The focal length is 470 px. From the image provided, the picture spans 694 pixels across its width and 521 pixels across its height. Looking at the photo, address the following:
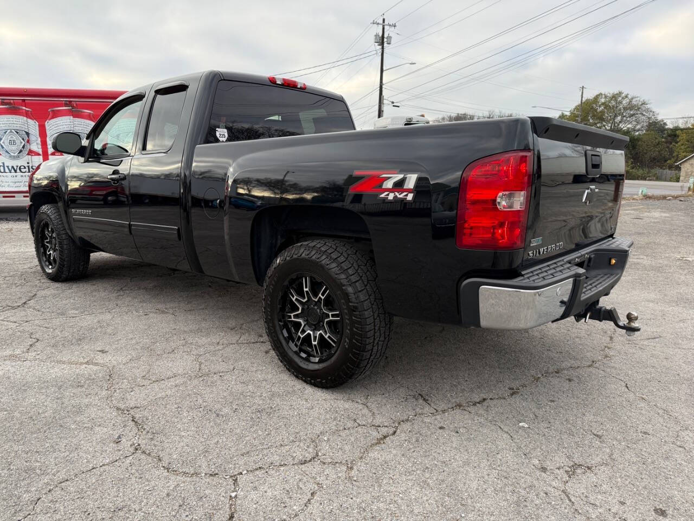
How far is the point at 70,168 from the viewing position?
4.54m

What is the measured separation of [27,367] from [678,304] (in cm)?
547

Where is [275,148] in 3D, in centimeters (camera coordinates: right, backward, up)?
(-42, -278, 66)

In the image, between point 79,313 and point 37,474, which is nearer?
point 37,474

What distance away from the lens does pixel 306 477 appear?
1966 mm

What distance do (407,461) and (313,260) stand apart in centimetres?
111

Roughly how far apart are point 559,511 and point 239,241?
2201 millimetres

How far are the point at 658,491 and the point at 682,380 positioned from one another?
1296mm

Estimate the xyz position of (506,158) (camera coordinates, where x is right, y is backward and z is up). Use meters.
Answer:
(0.68, -2.02, 0.44)

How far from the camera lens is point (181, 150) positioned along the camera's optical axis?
331cm

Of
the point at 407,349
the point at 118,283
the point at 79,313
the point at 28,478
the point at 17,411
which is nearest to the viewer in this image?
the point at 28,478

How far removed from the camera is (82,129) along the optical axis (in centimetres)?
1117

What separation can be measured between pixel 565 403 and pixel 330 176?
1.81 metres

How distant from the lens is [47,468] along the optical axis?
1998 millimetres

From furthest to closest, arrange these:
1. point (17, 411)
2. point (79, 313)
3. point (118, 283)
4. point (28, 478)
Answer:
point (118, 283)
point (79, 313)
point (17, 411)
point (28, 478)

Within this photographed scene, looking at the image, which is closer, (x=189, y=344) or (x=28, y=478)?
(x=28, y=478)

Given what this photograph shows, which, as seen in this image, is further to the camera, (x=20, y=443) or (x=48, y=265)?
(x=48, y=265)

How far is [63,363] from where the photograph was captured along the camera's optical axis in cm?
303

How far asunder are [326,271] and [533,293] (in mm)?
1043

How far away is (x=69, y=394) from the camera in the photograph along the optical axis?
2625 millimetres

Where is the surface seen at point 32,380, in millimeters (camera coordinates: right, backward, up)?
(-1864, -2791, -712)

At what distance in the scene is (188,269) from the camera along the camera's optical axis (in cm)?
351

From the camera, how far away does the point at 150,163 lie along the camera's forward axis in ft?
11.7
